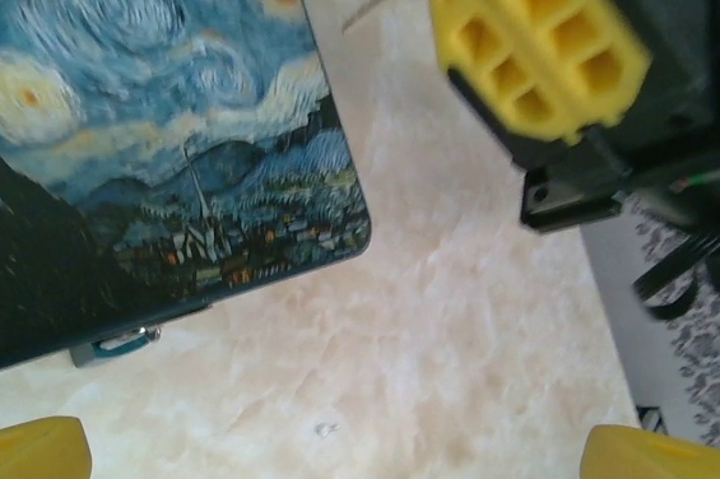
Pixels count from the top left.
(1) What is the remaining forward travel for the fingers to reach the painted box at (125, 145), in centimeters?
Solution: It's 6.6 centimeters.
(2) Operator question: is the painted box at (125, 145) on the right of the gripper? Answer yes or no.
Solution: No
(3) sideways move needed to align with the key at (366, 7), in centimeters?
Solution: About 2.2 centimeters to the right.
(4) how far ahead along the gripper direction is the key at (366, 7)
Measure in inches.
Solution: Still 13.4 inches.
